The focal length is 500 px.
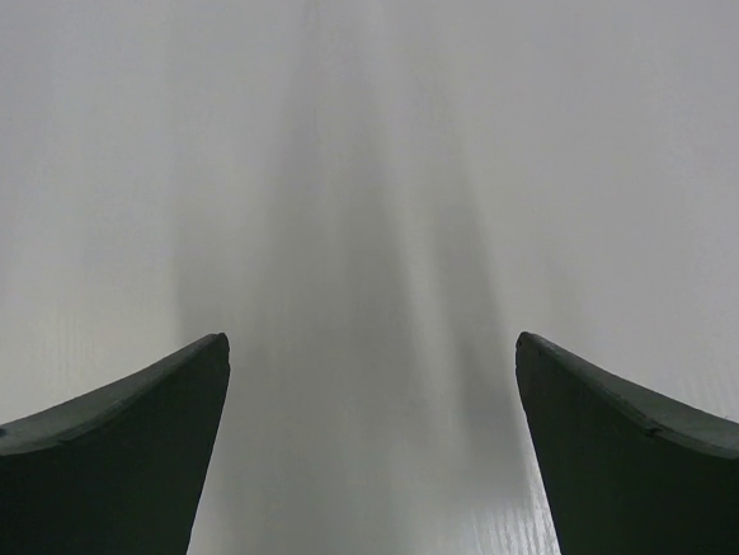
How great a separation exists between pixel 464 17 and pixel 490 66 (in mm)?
35

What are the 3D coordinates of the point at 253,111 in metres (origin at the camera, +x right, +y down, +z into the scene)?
(-0.063, -0.089, 0.269)

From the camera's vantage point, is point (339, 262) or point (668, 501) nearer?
point (668, 501)

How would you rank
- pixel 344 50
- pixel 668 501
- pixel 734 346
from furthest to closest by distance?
pixel 344 50, pixel 734 346, pixel 668 501

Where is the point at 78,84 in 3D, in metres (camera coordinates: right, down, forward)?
(-0.171, -0.113, 0.292)

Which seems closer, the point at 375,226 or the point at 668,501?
the point at 668,501

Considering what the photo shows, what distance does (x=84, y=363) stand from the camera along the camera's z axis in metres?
0.241

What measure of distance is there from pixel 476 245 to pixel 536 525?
0.121 metres

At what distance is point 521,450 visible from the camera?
203 millimetres

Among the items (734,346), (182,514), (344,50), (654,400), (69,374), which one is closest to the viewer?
(654,400)

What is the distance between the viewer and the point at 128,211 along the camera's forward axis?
26.2 cm

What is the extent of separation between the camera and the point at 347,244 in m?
0.240

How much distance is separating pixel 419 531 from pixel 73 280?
0.686ft

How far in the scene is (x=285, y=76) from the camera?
27.3 cm

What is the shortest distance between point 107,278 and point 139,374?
0.165 meters

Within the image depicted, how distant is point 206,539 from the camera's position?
8.26 inches

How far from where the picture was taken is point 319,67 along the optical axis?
0.272 m

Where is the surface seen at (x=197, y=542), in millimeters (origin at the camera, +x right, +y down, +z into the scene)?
(-74, 114, 210)

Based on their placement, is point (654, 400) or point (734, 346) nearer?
point (654, 400)

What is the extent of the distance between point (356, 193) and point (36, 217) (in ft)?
0.578

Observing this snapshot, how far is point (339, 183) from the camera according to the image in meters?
0.250

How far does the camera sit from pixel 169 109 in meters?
0.278

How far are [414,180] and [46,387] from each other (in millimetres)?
206
